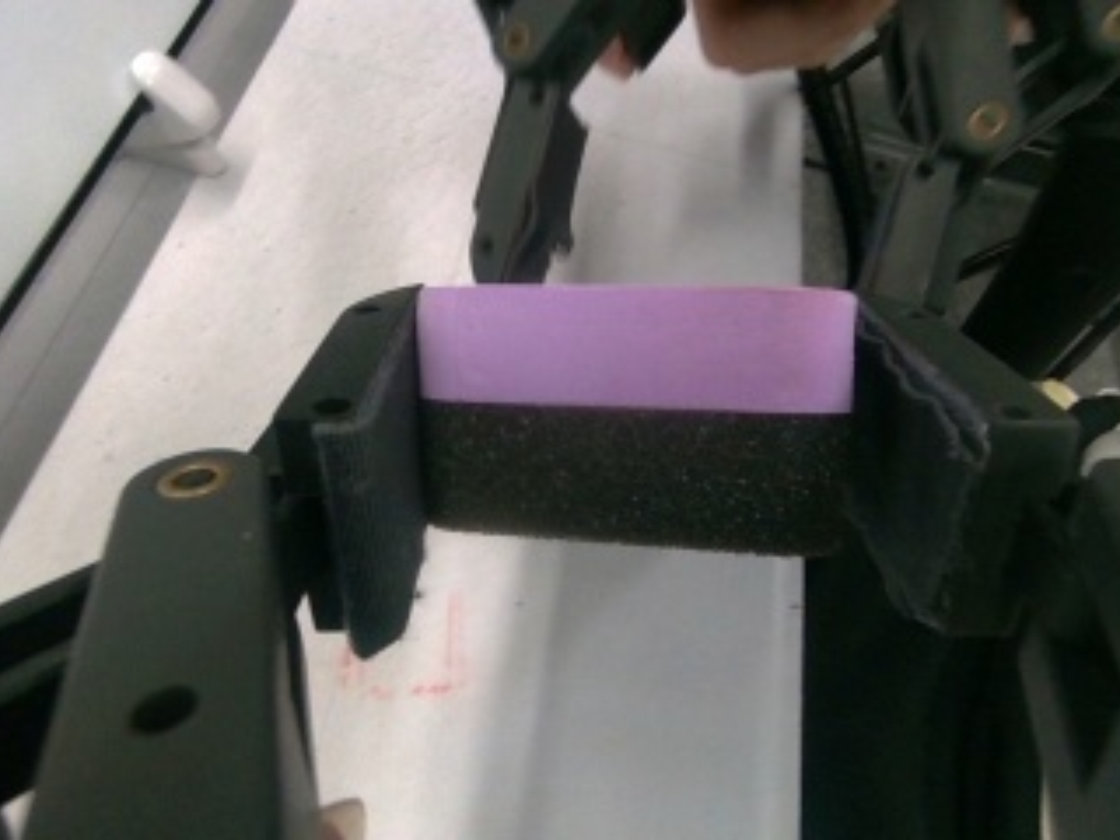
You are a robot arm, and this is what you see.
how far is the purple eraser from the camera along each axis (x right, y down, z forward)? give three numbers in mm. (-7, -9, 97)
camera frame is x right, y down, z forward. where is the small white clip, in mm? (-116, -78, 211)
